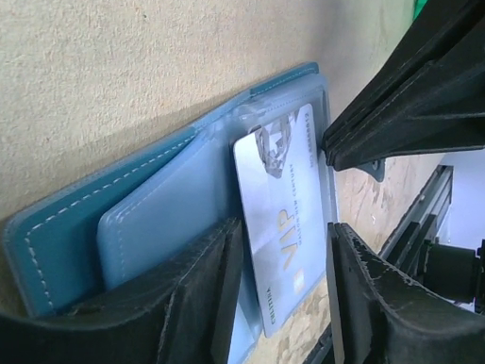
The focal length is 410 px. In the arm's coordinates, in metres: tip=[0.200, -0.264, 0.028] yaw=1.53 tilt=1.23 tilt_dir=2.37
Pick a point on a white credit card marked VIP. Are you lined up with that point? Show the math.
White credit card marked VIP: at (276, 150)
Where the gripper would land, going straight down: (261, 225)
Gap right in the picture ~ 0.006 m
Gap up in the picture ~ 0.028 m
Picture right, in the arm's axes = (cos(yaw), sin(yaw)) = (cos(1.53), sin(1.53)) = (0.041, 0.999)
Picture up, in the arm's axes = (-sin(yaw), cos(yaw)) = (-0.999, 0.041)
Move = gap right * picture right + gap up * picture up = 0.006 * (0.041, 0.999) + 0.028 * (-0.999, 0.041) = (-0.028, 0.007) m
Goal = tip + move = (0.200, -0.264) + (-0.028, 0.007) = (0.172, -0.257) m
Length of the move = sqrt((-0.028)**2 + 0.007**2) = 0.029 m
Lined up (within 0.02 m)? 0.029 >= 0.02, so no
